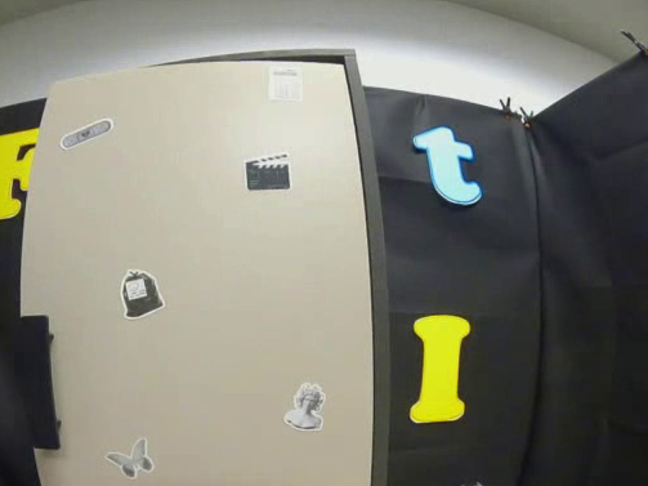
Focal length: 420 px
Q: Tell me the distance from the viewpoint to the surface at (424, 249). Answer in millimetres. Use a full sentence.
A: The camera sees the surface at (424, 249) at a depth of 1021 millimetres.
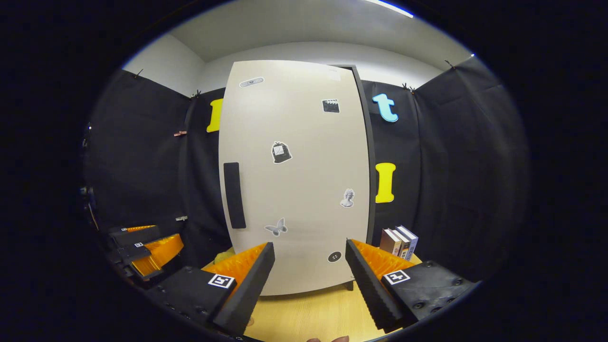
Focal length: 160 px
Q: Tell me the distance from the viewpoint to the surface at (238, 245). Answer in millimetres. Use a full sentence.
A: The camera sees the surface at (238, 245) at a depth of 289 millimetres.
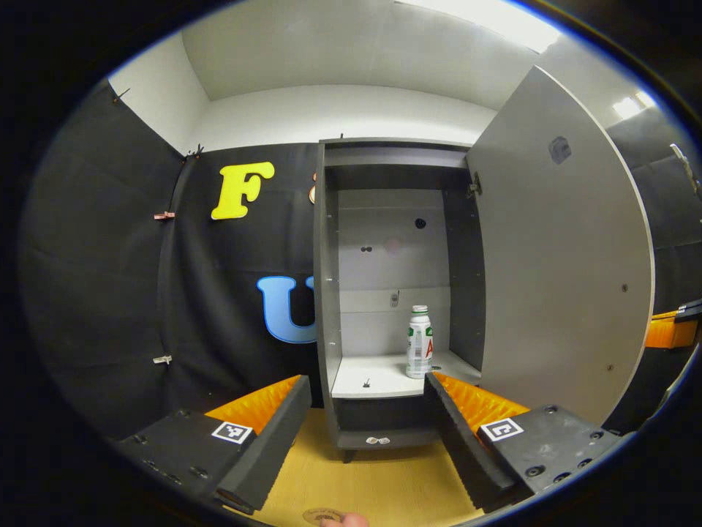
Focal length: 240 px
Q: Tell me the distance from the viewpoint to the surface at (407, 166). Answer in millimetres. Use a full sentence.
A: The camera sees the surface at (407, 166) at a depth of 487 millimetres.
